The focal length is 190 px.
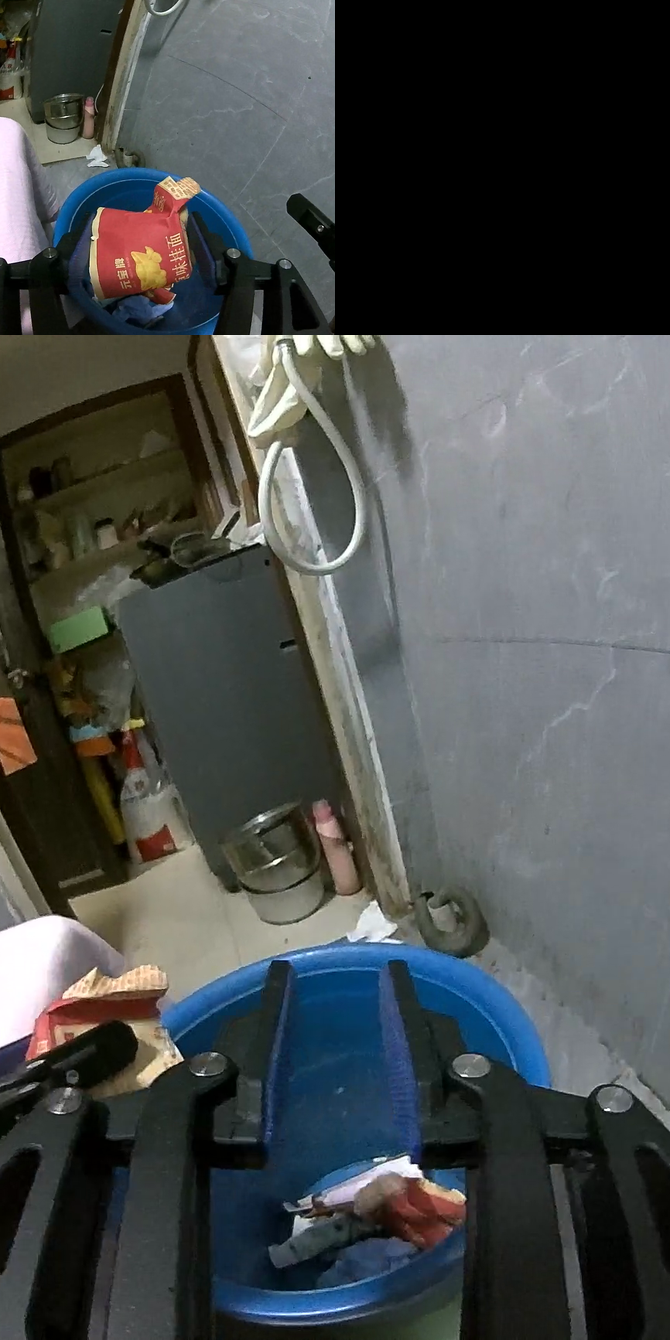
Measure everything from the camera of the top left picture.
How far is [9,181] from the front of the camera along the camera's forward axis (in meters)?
0.121

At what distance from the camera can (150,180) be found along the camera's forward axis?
0.323 metres

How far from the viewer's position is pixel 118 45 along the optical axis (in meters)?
0.683

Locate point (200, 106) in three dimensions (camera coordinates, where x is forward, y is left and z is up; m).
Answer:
(0.632, -0.120, 0.211)

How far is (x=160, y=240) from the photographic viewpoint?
0.100 metres

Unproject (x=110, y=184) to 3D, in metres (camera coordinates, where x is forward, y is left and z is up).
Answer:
(0.281, 0.088, -0.026)

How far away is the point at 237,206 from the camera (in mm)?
588

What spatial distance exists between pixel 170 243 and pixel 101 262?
1.53 inches

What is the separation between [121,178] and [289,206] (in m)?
0.241

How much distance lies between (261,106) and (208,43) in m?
0.286

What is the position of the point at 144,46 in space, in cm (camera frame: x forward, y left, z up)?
(67.3, 8.1, 50.8)

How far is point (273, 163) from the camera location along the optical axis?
0.477 m

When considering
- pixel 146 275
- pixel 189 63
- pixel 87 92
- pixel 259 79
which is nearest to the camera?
pixel 146 275

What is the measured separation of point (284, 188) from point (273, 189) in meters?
0.035

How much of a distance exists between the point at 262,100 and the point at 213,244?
50.9 cm

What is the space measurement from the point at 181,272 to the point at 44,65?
108.3 cm

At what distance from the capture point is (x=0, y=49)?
0.776 meters

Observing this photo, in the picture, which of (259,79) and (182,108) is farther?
(182,108)

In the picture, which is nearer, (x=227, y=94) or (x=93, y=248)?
(x=93, y=248)

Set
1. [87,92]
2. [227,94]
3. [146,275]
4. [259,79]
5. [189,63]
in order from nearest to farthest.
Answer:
[146,275], [259,79], [227,94], [189,63], [87,92]

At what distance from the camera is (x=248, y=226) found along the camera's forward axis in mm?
562

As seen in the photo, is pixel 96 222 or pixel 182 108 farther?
pixel 182 108

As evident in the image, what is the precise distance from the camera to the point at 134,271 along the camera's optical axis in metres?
0.087
